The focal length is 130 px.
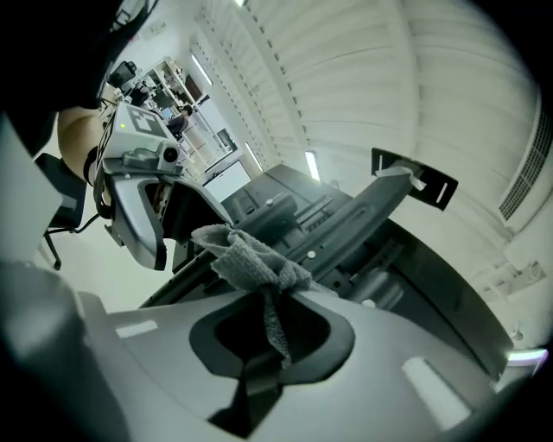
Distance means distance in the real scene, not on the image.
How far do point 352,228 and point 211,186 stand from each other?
2.394 metres

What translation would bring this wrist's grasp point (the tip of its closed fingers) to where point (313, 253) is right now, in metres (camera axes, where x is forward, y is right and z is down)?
(0.095, 0.065, -0.002)

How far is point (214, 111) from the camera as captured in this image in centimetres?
340.1

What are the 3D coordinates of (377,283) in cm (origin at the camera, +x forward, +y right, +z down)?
(10.7, 10.2, 6.4)

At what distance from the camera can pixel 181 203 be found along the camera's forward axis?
142mm

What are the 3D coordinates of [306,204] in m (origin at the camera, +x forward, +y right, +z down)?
(0.411, 0.094, -0.055)

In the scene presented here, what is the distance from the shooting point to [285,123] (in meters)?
2.236

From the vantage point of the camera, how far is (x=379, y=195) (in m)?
0.212

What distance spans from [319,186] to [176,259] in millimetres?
643

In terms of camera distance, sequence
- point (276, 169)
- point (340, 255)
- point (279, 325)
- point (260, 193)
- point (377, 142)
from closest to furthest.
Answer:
point (279, 325)
point (340, 255)
point (260, 193)
point (276, 169)
point (377, 142)

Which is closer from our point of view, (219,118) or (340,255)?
(340,255)

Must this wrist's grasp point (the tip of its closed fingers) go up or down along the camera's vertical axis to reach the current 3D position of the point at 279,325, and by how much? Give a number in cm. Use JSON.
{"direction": "down", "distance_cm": 3.3}

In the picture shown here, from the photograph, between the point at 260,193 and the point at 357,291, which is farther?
the point at 260,193

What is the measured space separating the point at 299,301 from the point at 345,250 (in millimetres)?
137

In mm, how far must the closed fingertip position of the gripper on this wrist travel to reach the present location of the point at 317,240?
133

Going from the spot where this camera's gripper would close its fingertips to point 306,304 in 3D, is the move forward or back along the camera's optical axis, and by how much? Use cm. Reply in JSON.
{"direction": "back", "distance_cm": 3.3}

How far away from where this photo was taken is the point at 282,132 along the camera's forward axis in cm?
256.1

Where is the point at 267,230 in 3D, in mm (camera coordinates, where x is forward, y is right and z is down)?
(251, -18, 19)

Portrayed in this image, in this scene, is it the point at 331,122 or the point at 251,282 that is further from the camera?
the point at 331,122

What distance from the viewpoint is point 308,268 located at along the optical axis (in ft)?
0.617

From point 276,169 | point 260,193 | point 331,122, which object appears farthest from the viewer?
point 331,122

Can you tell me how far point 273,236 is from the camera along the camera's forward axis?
25.8 cm

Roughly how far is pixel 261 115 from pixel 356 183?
2755mm

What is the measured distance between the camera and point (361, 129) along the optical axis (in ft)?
3.765

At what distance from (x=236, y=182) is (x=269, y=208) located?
2301 millimetres

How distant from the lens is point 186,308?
0.174ft

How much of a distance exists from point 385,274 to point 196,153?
16.662 feet
